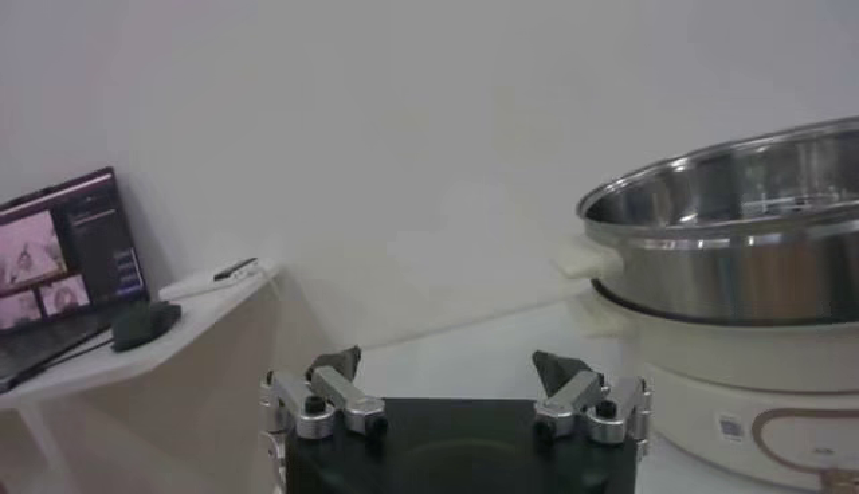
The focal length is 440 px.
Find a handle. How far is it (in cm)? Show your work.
Pixel: (585, 259)
Edge pixels: (557, 256), (619, 256)
Size in pixels = 619 - 557 = 62 px
True size ≈ 5.5 cm
Depth = focal length · true size / size in pixels = 440 · 5.5 / 62 = 39.0 cm
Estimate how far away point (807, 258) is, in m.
0.268
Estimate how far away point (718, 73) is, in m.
0.643
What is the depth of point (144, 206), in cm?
81.0
